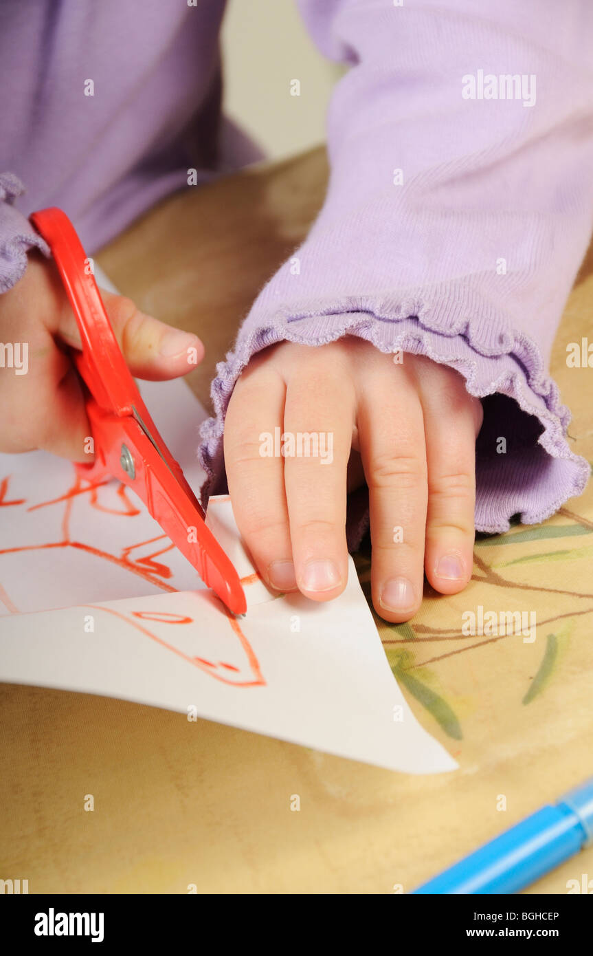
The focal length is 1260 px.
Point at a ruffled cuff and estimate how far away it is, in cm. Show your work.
Position in the image: (485, 379)
Edges: (236, 344), (588, 465)
Apparent span = sqrt((588 - 236)**2 + (465 - 344)**2) = 372 px
Physical span ~ 8.7 cm
Distance from the camera = focal length * physical span / apparent span = 1260 * 8.7 / 372 = 29.5 cm
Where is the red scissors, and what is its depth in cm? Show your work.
Position in the image: (131, 421)
Edges: (36, 214), (234, 613)
Apparent span = sqrt((234 - 36)**2 + (613 - 214)**2) = 445 px
Physical span ~ 10.7 cm
Distance from the camera = focal length * physical span / apparent span = 1260 * 10.7 / 445 = 30.3 cm
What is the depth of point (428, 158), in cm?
33.1
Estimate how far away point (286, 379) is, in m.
0.303
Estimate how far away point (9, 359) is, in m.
0.323
